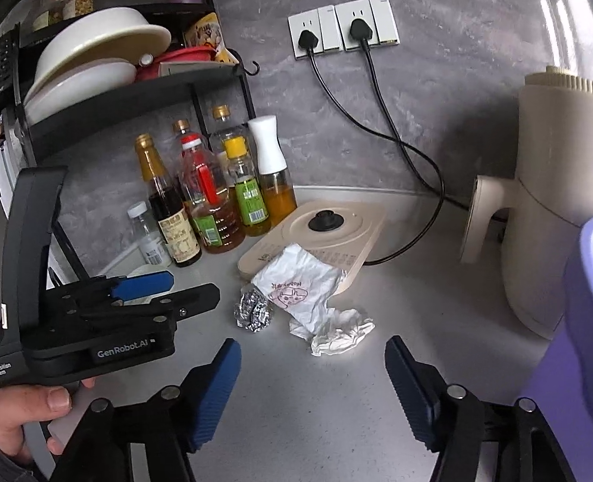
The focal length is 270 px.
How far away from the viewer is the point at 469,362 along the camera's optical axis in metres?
0.190

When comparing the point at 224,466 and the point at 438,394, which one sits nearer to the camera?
the point at 438,394

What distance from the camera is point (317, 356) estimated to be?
24.4 cm

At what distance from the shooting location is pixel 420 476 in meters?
0.119

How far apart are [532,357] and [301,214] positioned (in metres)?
0.408

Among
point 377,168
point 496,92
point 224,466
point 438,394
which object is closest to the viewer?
point 438,394

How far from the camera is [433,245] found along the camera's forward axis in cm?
35.7

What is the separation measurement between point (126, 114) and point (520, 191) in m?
0.579

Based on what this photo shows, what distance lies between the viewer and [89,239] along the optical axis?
38.5 cm

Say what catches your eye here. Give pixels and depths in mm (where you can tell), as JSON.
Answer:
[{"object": "tissue", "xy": [339, 330], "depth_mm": 243}, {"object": "foil", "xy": [252, 309], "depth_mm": 281}, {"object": "black rack", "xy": [139, 87], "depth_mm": 271}, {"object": "purple bucket", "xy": [591, 363]}]

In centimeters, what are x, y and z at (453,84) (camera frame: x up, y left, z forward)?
(23.6, -21.8, 28.5)

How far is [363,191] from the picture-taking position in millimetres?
455

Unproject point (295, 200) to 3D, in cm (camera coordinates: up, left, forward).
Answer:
(7.7, 0.2, 50.5)

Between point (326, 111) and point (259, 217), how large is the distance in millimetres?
223

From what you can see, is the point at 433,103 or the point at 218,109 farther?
the point at 218,109

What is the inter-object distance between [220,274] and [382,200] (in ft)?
0.978

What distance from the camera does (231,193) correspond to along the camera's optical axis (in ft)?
1.511

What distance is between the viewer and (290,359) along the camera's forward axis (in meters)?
0.248
